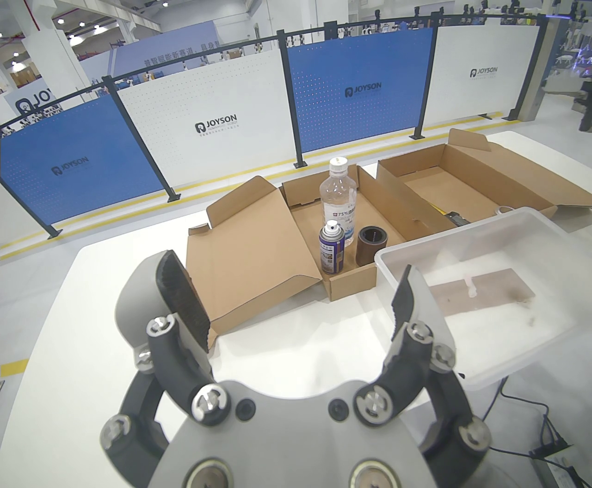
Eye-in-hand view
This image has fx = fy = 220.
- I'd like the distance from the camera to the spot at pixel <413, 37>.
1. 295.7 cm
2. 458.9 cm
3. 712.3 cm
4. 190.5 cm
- 4
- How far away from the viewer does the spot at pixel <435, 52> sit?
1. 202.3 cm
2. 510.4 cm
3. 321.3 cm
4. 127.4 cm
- 1
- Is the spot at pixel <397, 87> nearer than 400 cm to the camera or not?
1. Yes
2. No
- 1
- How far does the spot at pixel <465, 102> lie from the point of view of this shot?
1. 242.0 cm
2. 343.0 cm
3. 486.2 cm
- 1
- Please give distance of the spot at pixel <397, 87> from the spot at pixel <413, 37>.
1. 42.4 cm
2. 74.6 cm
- 1
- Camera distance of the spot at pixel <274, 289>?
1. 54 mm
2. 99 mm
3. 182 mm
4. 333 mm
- 4
